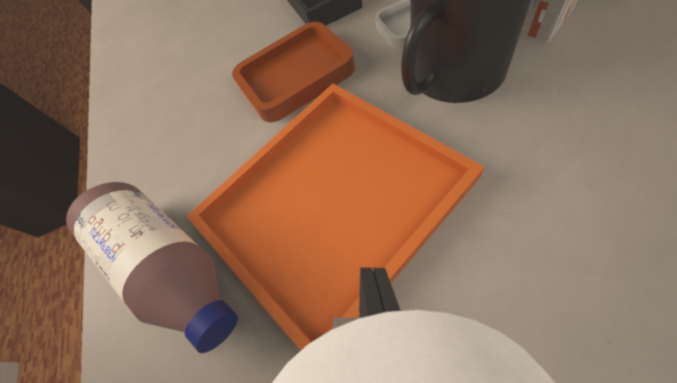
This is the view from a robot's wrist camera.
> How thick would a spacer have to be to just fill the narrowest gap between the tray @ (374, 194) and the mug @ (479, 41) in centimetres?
2.3
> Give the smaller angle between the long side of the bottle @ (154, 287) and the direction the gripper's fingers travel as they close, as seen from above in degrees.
38
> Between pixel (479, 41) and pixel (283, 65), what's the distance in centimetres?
20.1
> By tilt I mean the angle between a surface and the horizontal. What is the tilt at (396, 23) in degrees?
0
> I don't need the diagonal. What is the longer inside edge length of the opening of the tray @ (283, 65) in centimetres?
9.8
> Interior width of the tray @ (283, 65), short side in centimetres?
7.0
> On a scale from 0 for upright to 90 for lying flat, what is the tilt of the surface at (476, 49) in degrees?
0
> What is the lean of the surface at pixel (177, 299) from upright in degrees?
62
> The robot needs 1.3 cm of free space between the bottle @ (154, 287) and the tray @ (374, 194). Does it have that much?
Nope
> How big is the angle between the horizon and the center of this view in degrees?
59
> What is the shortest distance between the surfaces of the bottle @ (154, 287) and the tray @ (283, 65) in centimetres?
12.5
